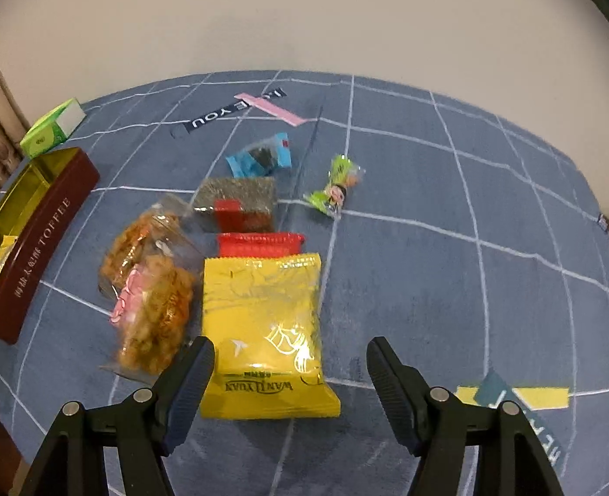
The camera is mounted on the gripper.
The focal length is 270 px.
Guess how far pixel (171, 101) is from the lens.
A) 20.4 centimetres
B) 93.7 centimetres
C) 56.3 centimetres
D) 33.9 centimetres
D)
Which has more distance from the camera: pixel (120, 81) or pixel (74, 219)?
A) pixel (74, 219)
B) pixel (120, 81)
B)
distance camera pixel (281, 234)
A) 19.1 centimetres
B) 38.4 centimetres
A)
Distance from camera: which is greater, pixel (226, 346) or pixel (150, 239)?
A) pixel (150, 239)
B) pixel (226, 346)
A)
